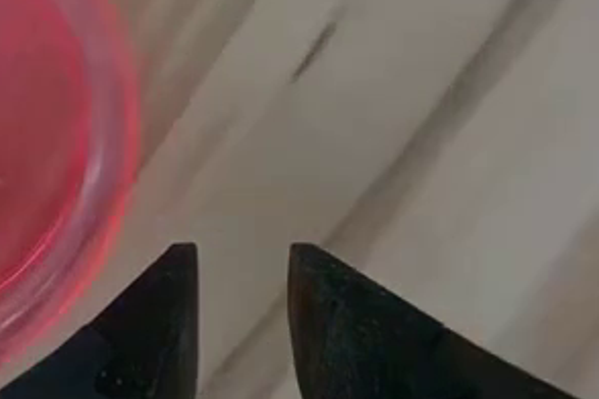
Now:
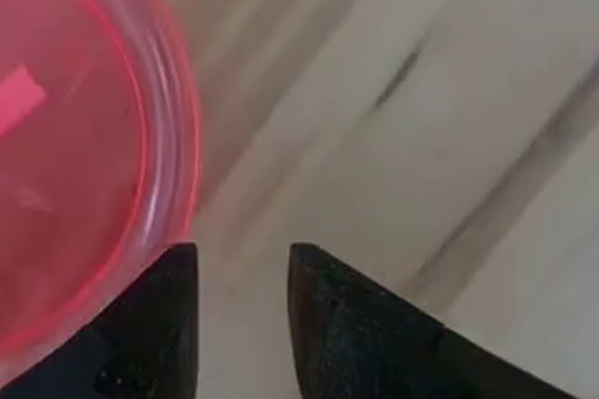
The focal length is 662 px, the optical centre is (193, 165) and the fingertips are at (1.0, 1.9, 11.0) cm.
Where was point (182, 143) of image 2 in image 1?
[120, 116]
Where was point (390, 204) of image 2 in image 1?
[312, 164]
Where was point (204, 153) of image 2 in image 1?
[141, 125]
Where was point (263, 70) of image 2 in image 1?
[191, 44]
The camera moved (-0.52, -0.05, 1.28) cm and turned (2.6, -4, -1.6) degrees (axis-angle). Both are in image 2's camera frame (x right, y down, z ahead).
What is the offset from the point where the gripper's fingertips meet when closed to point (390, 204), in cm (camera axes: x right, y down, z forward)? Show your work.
In image 1: (312, 164)
Lens distortion: small
With the camera's turn undone = (312, 164) rotated by (-2.6, 4, 1.6) degrees = (360, 198)
Parallax in x = 360 - 390 = -30 px
Pixels from centre = 360 - 193 = 167 px
Depth = (focal length * move right - pixels from centre * move ahead) / parallax = (662 * (-0.52) - 167 * 1.28) / (-30) = (-344.24 - 213.76) / (-30) = -558 / (-30) = 18.6 cm
Right of the camera = (x - centre x) * depth / focal length = (390 - 193) * 18.6 / 662 = 5.5 cm
Down from the camera = (y - centre y) * depth / focal length = (204 - 165) * 18.6 / 662 = 1.1 cm
From the fingertips = (right, down, depth) - fingertips = (5.5, 1.1, 18.6) - (1.0, 1.9, 11.0) = (4.5, -0.8, 7.6) cm
Is that point where the fingertips would close? no
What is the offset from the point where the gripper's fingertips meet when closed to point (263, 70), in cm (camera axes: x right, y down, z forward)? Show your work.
In image 1: (191, 44)
Lens distortion: small
With the camera's turn undone = (191, 44) rotated by (-2.6, 4, 1.6) degrees = (240, 75)
Parallax in x = 240 - 263 = -23 px
Pixels from centre = 240 - 193 = 47 px
Depth = (focal length * move right - pixels from centre * move ahead) / parallax = (662 * (-0.52) - 47 * 1.28) / (-23) = (-344.24 - 60.16) / (-23) = -404.4 / (-23) = 17.6 cm
Right of the camera = (x - centre x) * depth / focal length = (263 - 193) * 17.6 / 662 = 1.9 cm
Down from the camera = (y - centre y) * depth / focal length = (70 - 165) * 17.6 / 662 = -2.5 cm
From the fingertips = (right, down, depth) - fingertips = (1.9, -2.5, 17.6) - (1.0, 1.9, 11.0) = (0.9, -4.4, 6.6) cm
Is that point where the fingertips would close? no
